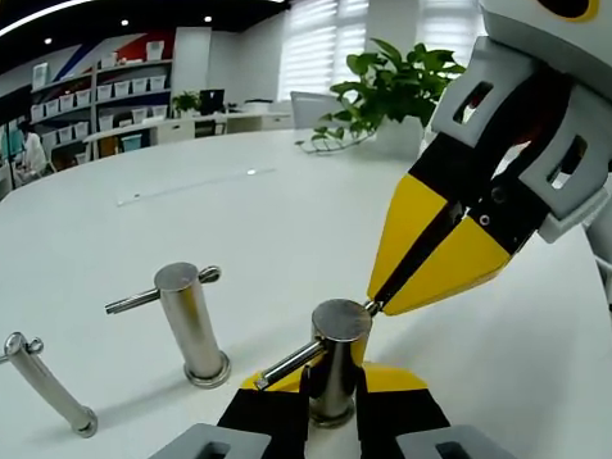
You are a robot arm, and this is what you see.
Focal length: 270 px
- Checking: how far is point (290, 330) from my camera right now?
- Maybe 6.2 in.
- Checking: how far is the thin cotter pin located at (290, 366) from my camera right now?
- Maybe 2.8 in.
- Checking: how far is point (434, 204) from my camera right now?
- Maybe 3.5 in.
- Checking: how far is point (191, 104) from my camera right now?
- Maybe 107.6 in.
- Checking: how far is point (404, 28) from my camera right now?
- Maybe 81.4 in.
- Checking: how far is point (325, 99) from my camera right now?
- Maybe 50.5 in.
